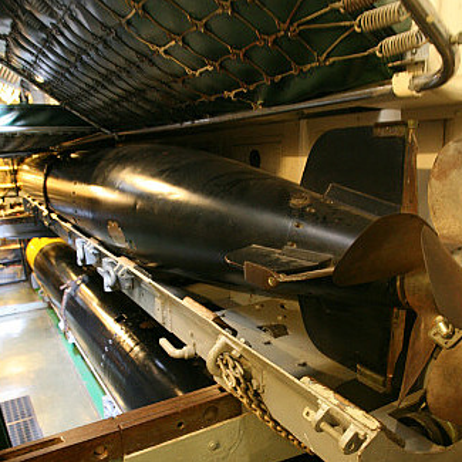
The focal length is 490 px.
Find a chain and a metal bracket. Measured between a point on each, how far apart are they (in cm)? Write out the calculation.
Chain: at (252, 395), depth ≈ 89.3 cm
Metal bracket: at (203, 459), depth ≈ 91.7 cm
Difference in the image plane ≈ 15.5 cm
Depth difference = 91.7 - 89.3 = 2.4 cm
Straight-line distance = √(difference in the image plane² + depth difference²) = √(15.5² + 2.4²) = 15.7 cm
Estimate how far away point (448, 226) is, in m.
0.818
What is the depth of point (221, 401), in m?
0.929
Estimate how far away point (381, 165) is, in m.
1.013
